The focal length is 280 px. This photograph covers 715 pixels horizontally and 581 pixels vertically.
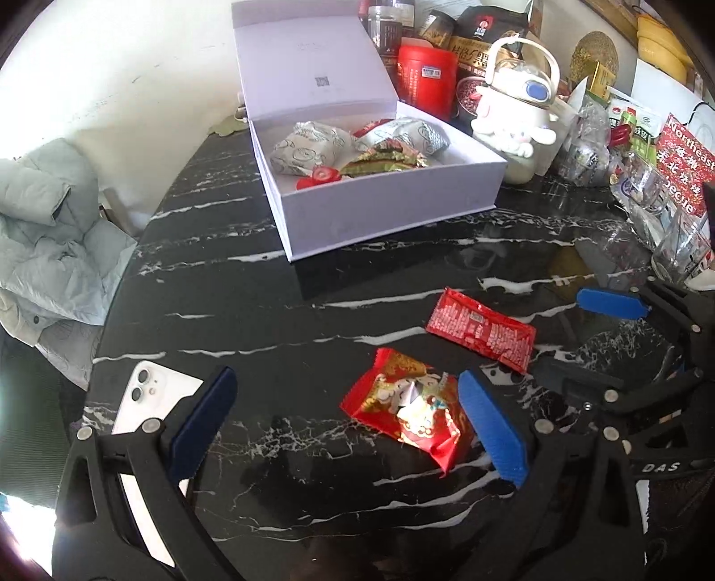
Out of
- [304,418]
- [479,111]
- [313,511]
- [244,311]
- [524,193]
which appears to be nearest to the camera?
[313,511]

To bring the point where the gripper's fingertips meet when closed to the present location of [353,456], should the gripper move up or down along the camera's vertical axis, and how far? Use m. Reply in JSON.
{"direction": "down", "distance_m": 0.057}

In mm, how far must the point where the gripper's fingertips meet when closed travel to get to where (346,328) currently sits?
47

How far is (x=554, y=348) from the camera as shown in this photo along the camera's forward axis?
160 mm

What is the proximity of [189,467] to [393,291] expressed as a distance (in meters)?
0.166

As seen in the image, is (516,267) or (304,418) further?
(516,267)

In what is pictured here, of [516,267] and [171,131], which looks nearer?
[516,267]

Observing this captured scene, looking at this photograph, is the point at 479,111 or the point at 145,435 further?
the point at 479,111

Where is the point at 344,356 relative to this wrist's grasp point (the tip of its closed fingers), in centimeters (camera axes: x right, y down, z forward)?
(-0.3, 0.8, 3.5)

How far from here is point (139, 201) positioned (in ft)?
2.062

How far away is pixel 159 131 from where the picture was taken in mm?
493

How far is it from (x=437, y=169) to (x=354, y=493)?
23.0cm

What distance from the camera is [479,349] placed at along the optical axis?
161mm

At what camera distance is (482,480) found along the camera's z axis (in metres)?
0.112

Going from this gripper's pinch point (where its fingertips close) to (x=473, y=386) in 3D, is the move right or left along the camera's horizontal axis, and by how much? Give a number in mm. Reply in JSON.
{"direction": "right", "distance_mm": 49}

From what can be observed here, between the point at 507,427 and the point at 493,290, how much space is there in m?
0.150

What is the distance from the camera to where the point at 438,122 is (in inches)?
11.52

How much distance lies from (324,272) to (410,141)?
194 mm

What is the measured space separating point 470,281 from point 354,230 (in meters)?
0.101

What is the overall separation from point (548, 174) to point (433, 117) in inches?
9.18

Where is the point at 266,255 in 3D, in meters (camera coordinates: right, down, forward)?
(-0.069, -0.025, 0.219)

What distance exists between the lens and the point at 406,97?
1.218 feet

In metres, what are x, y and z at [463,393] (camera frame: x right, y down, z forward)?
(0.049, 0.045, 0.103)

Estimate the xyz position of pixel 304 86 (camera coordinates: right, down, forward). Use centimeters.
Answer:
(-6.3, -28.1, 30.8)

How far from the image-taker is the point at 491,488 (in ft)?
0.355

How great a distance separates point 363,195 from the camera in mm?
194

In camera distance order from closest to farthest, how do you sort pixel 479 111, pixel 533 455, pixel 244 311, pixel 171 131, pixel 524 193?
pixel 533 455, pixel 244 311, pixel 479 111, pixel 524 193, pixel 171 131
